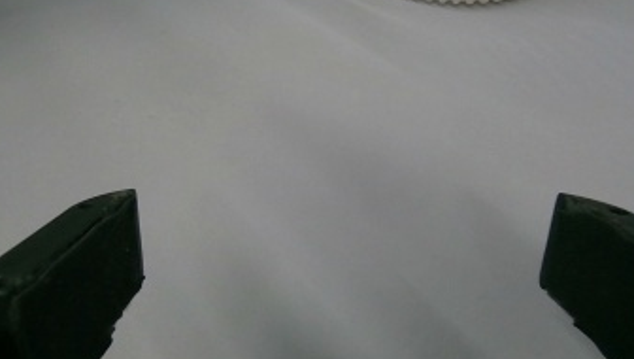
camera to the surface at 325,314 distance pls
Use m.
0.131
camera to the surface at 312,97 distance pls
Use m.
0.192
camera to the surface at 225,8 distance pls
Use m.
0.250
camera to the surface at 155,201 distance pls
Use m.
0.165
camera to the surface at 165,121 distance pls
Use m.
0.193
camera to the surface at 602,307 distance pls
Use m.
0.078
